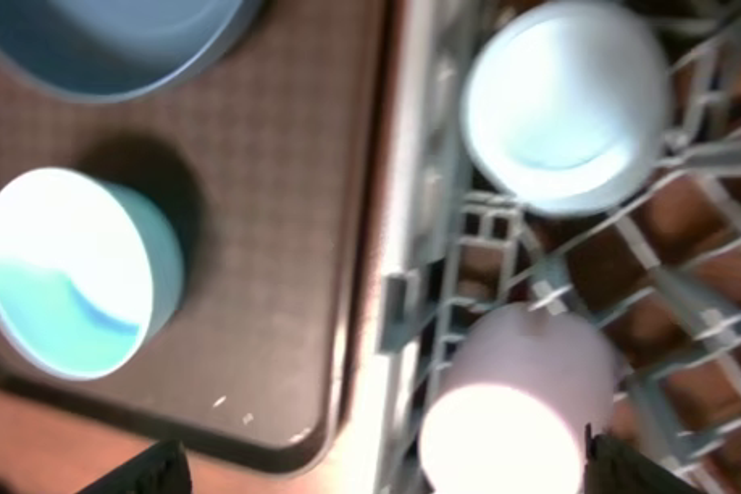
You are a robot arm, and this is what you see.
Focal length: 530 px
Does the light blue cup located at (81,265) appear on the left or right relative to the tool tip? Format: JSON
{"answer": "left"}
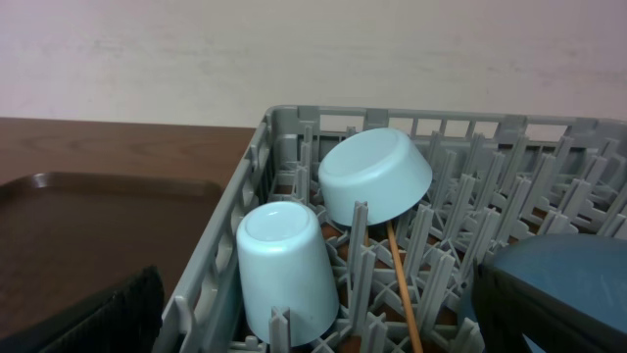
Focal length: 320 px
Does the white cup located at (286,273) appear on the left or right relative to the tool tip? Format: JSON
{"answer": "left"}
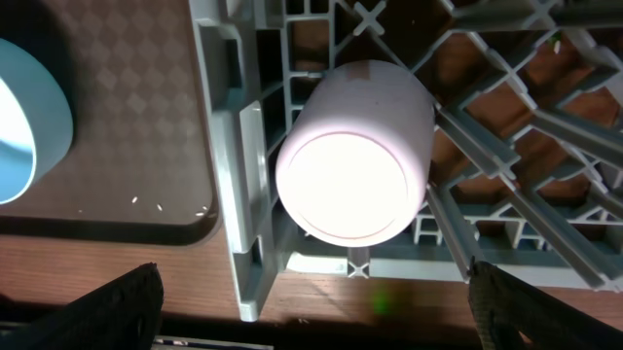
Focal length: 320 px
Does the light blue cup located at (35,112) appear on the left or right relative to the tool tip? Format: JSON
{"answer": "left"}
